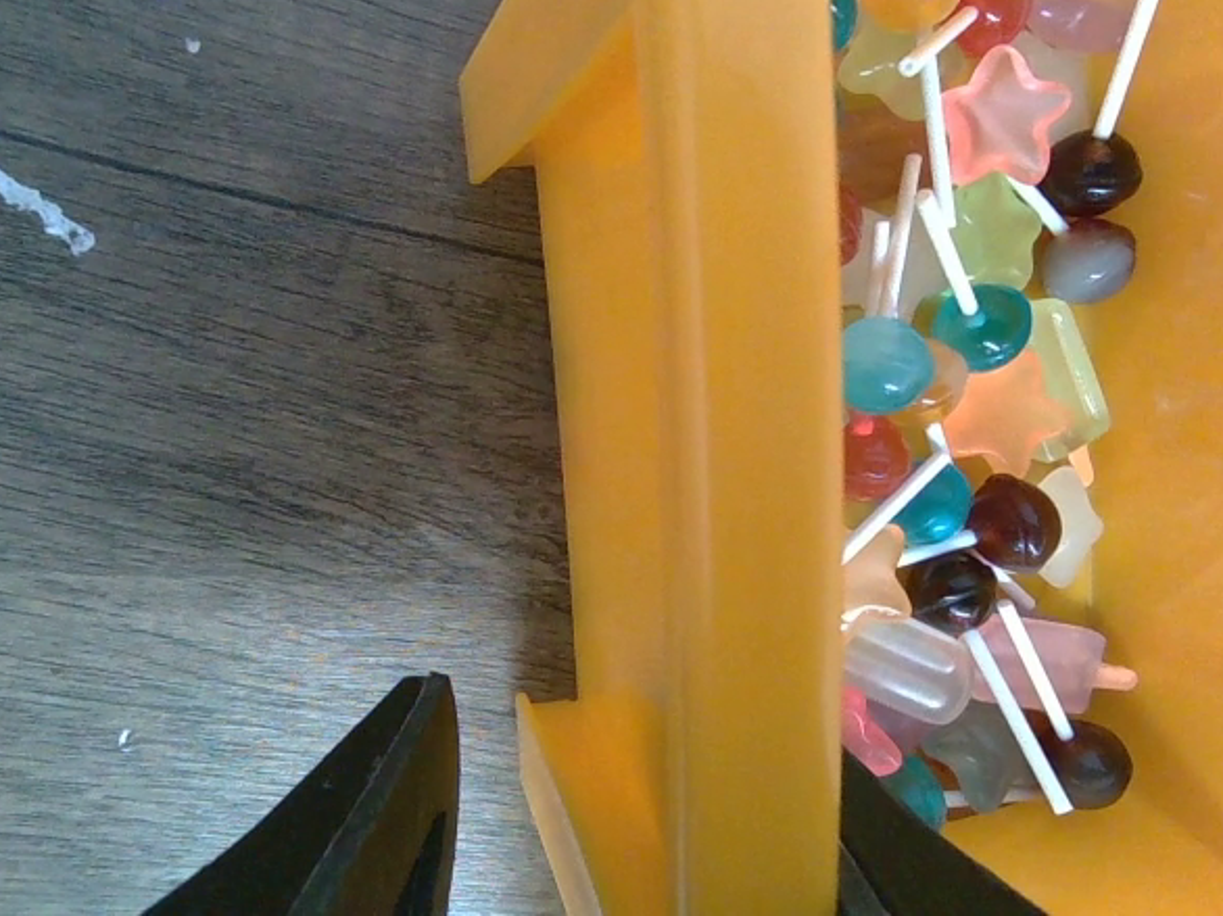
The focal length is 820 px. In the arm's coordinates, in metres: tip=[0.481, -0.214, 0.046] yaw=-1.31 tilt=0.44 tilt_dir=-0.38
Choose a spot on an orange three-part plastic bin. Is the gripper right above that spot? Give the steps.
Orange three-part plastic bin: at (650, 69)
Where the gripper would land: (528, 627)
Offset right in the image ≈ -0.007 m, ignoring height (the point only appears right of the landing spot because of the viewpoint)
Offset up in the image ≈ 0.060 m
Image right, in the arm's axes = (cos(yaw), sin(yaw)) = (cos(-1.31), sin(-1.31)) = (0.258, -0.966)
Image up, in the arm's axes = (-sin(yaw), cos(yaw)) = (0.966, 0.258)
Move = offset right * image right + offset up * image up = -0.007 * (0.258, -0.966) + 0.060 * (0.966, 0.258) = (0.056, 0.022) m
New position = tip + move = (0.481, -0.214) + (0.056, 0.022) = (0.537, -0.192) m
Distance to move = sqrt(0.056^2 + 0.022^2) = 0.060 m
Lined up (within 0.02 m)? 0.060 >= 0.02, so no
